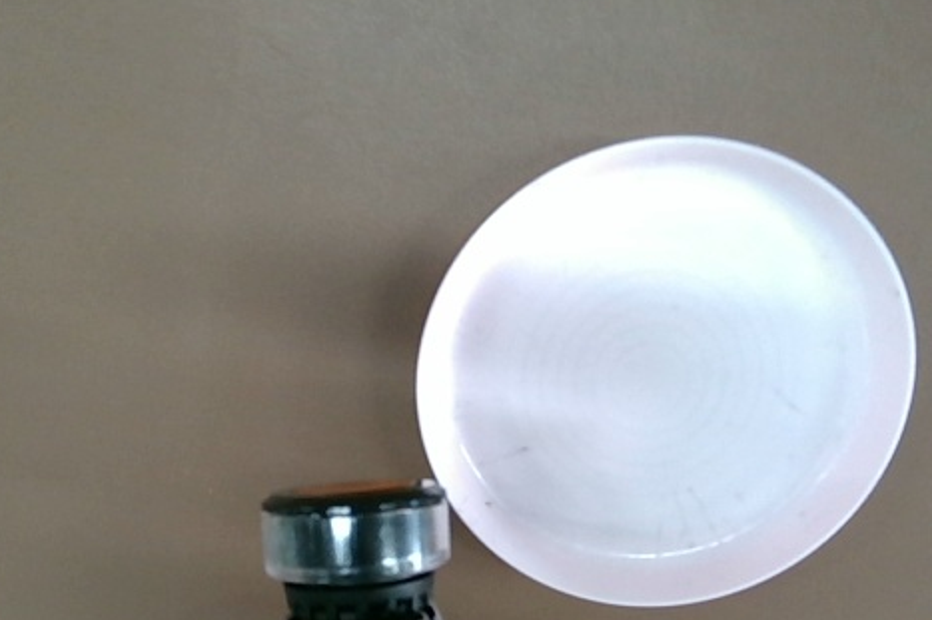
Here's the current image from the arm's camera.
Quick one: is the white plate under 8cm wide?
Answer:
no
